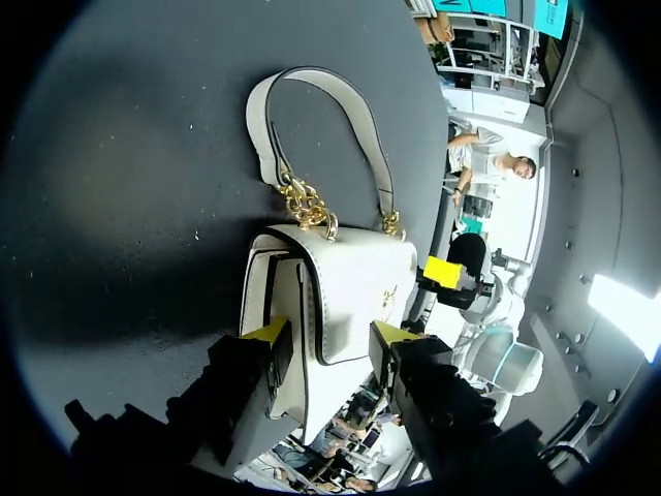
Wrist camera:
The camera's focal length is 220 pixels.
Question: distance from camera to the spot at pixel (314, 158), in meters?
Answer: Looks like 0.135 meters.

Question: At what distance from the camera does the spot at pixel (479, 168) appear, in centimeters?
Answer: It's 137.5 centimeters away.

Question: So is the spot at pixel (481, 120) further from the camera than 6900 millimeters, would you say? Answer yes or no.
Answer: no

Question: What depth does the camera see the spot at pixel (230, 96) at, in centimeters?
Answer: That's 7.7 centimeters.

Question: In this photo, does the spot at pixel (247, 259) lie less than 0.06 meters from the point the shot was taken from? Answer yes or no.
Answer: no

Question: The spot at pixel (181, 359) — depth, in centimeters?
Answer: 8.7 centimeters.

